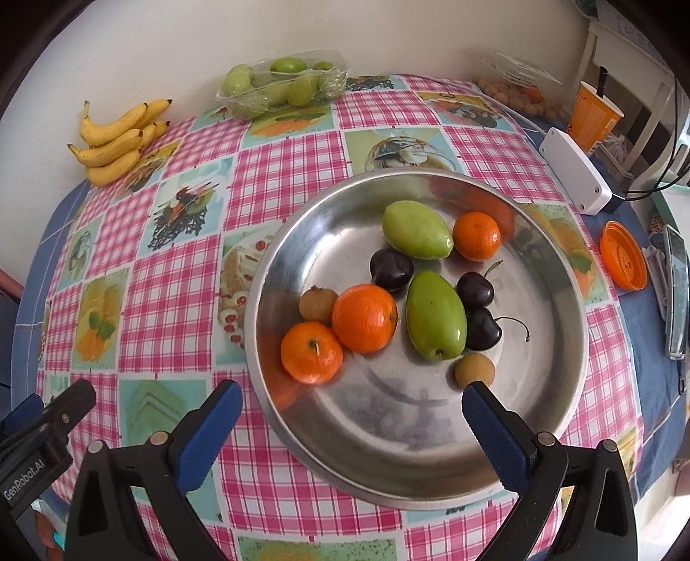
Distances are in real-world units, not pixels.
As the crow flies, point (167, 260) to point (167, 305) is five centimetres.
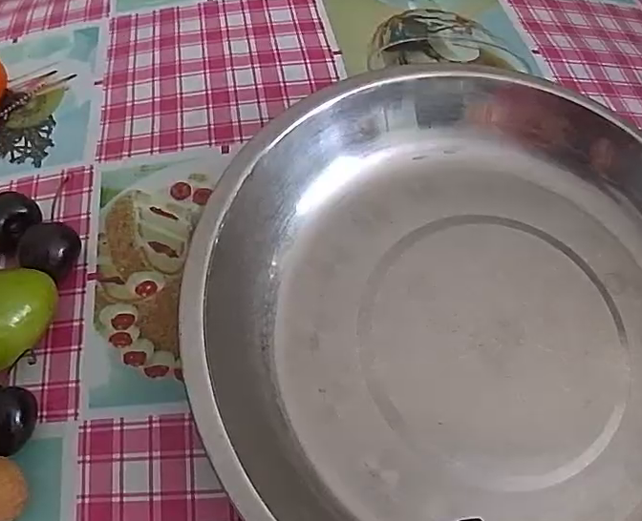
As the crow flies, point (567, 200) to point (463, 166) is five centimetres.
